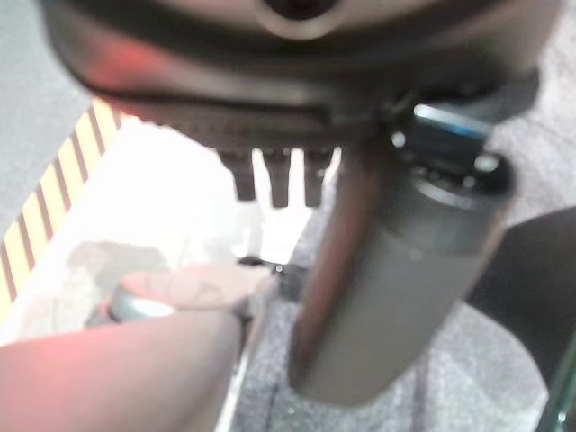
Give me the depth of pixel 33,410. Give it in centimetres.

6.9 centimeters

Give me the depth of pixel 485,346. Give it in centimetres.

52.3 centimeters

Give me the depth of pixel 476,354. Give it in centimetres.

51.9 centimeters

